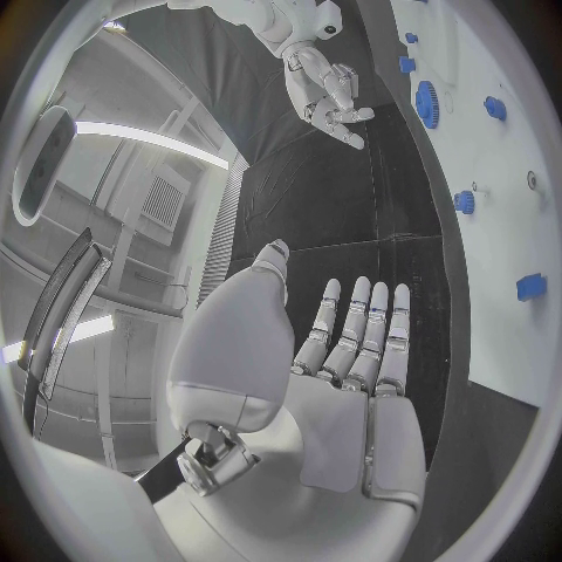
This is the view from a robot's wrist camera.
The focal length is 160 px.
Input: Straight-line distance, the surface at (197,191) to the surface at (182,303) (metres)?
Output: 1.47 m
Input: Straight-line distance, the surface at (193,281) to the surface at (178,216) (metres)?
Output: 0.97 m
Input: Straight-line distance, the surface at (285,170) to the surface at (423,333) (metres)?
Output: 1.11 m
